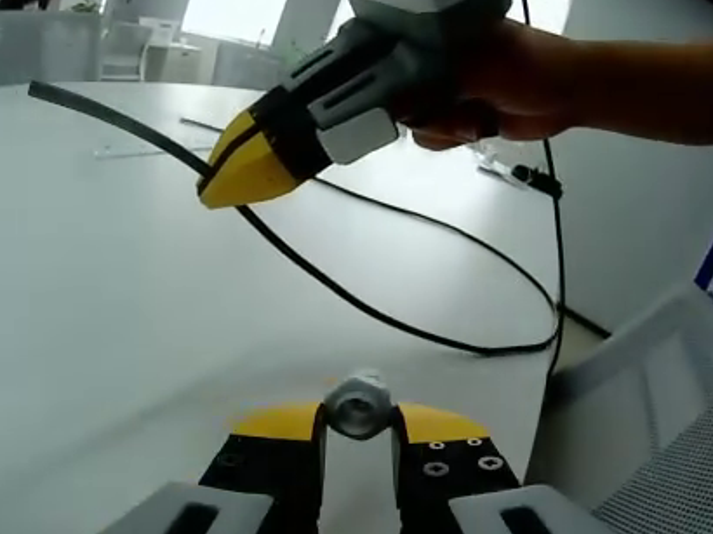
point x=186, y=226 vs point x=331, y=489 nearer camera: Point x=331, y=489
Euclidean point x=604, y=60–point x=186, y=226: 37.5 cm
depth order point x=604, y=60 vs point x=226, y=20 - farther: Point x=226, y=20
viewer distance to point x=374, y=300: 34.9 cm
point x=656, y=91 camera depth: 14.9 cm
depth to point x=258, y=527: 5.1 cm
point x=258, y=527 ↔ point x=226, y=20 distance: 464.4 cm
point x=656, y=91 to point x=374, y=300 dist: 29.3 cm
